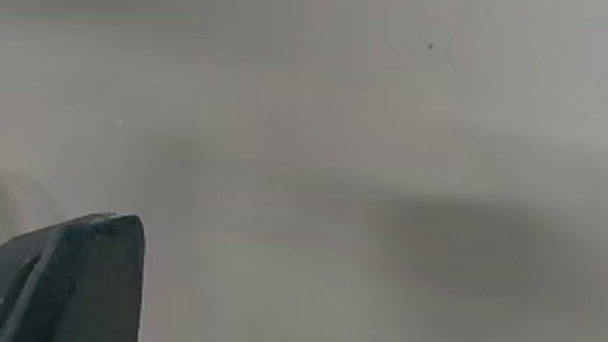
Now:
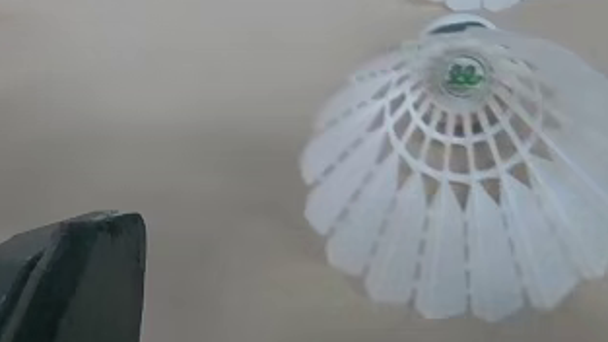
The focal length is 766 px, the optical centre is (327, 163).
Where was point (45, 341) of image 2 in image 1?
on the gripper
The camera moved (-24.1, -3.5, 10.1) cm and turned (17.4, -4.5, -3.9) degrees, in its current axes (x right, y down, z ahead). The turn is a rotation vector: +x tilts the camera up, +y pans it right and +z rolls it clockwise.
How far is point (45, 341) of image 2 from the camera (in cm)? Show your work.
Same point in image 1: it moves with the camera, so can't triangulate
Estimated depth ≈ 6.6 cm
